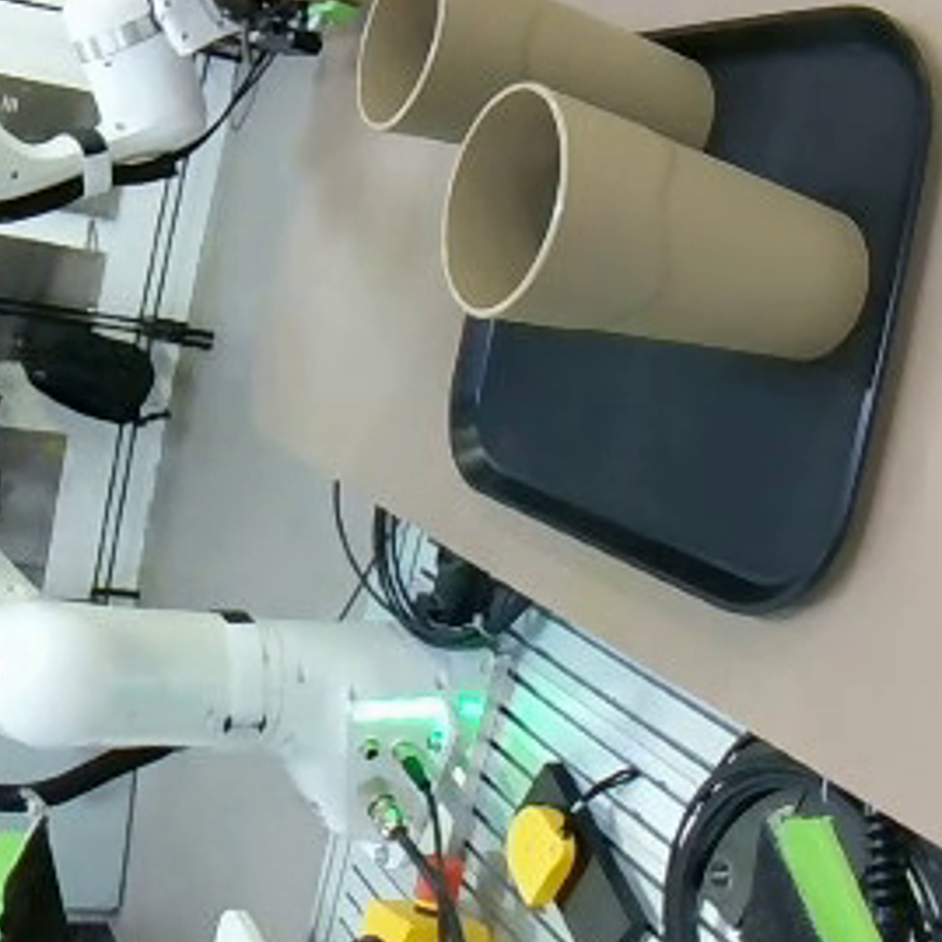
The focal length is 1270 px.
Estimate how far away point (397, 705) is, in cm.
98.5
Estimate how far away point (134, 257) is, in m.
4.286
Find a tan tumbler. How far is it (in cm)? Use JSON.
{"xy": [590, 222], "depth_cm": 41.2}
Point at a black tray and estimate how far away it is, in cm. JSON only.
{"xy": [705, 467], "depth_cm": 57.1}
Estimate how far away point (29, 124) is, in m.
4.053
